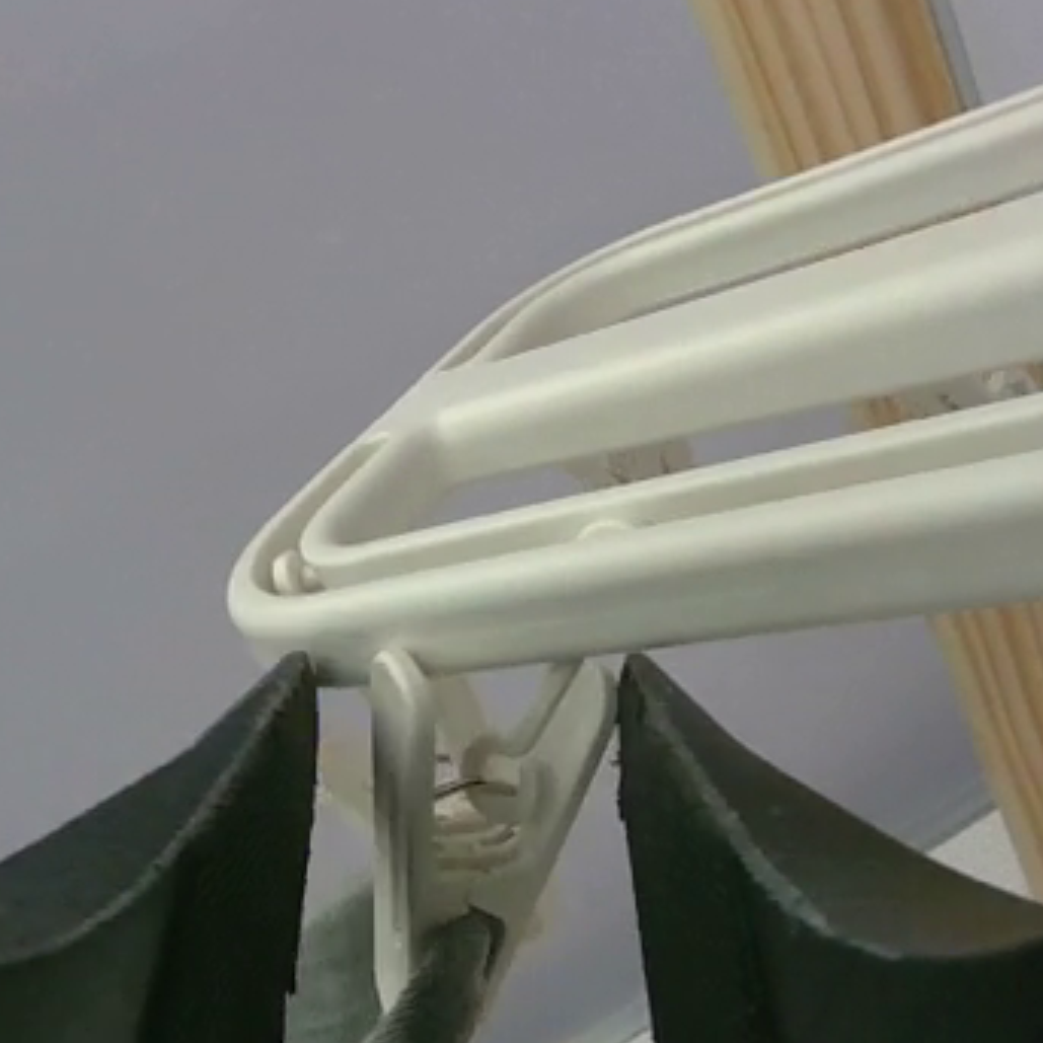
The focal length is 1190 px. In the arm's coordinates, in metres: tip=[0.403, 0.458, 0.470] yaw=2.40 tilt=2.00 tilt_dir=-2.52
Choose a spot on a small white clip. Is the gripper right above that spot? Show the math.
Small white clip: pixel (481, 807)
Going straight down, the gripper lands at: (465, 685)
Error right in the picture ≈ -0.003 m
Error up in the picture ≈ -0.010 m
Picture right, in the arm's axes = (cos(yaw), sin(yaw)) = (cos(2.40), sin(2.40)) = (-0.737, 0.675)
Picture up, in the arm's axes = (-sin(yaw), cos(yaw)) = (-0.675, -0.737)
Move = error right * picture right + error up * picture up = -0.003 * (-0.737, 0.675) + (-0.010) * (-0.675, -0.737) = (0.009, 0.005) m
Target = tip + move = (0.403, 0.458) + (0.009, 0.005) = (0.412, 0.463) m
Distance to move = sqrt(0.009^2 + 0.005^2) = 0.010 m
Lined up (within 0.02 m)? 0.010 < 0.02, so yes
